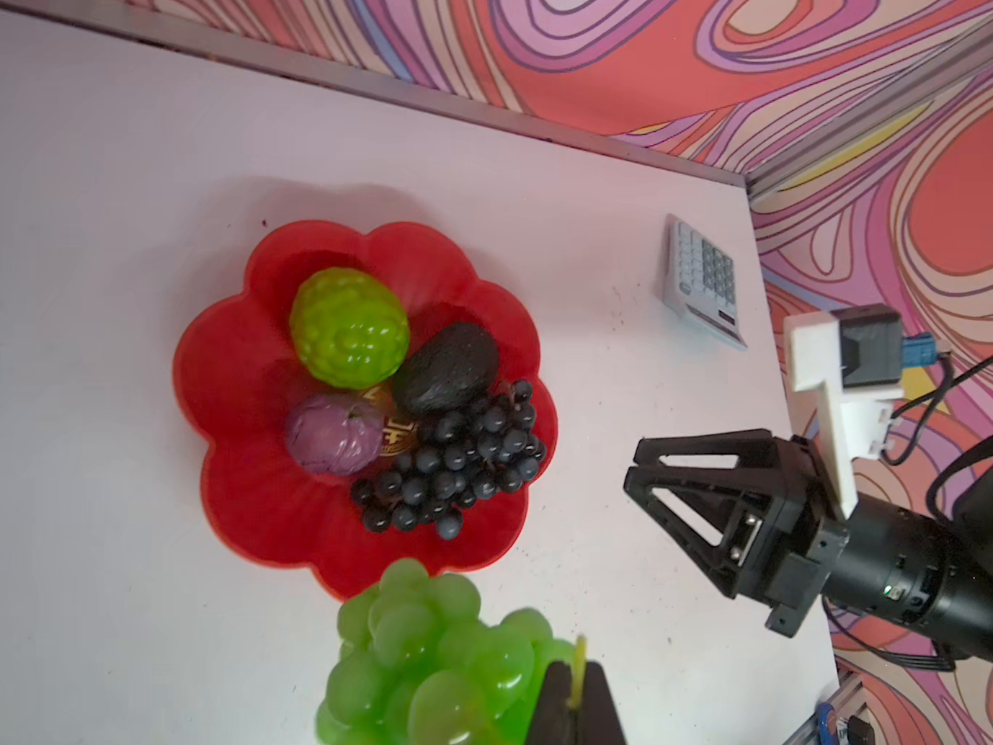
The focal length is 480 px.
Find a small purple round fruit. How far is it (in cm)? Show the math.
Position in the image: (333, 424)
Edge pixels: (332, 474), (337, 394)
Span in the image = sqrt((337 - 332)**2 + (474 - 394)**2) = 80 px
True span ~ 4.9 cm
Depth = focal length * true span / span in the image = 480 * 4.9 / 80 = 29.4 cm
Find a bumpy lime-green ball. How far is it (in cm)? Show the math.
Position in the image: (347, 322)
Edge pixels: (331, 384), (368, 275)
Span in the image = sqrt((368 - 331)**2 + (384 - 275)**2) = 115 px
True span ~ 7.2 cm
Depth = focal length * true span / span in the image = 480 * 7.2 / 115 = 30.1 cm
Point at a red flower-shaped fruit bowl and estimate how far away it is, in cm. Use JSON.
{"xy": [280, 514], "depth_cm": 31.1}
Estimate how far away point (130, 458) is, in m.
0.29
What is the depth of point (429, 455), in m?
0.34
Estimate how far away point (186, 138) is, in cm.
32.6
